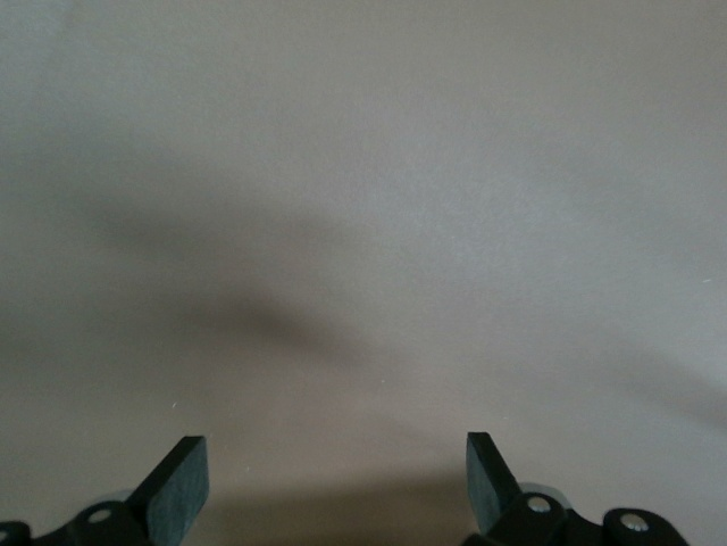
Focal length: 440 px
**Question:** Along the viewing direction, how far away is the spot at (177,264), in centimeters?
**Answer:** 26.2 cm

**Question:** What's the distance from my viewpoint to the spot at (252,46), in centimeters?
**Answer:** 24.5 cm

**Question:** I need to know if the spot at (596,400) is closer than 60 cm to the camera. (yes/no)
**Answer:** yes

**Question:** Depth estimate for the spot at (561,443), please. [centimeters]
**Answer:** 30.5 cm

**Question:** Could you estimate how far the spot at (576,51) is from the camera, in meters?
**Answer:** 0.261 m

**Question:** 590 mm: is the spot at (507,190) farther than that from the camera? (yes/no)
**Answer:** no

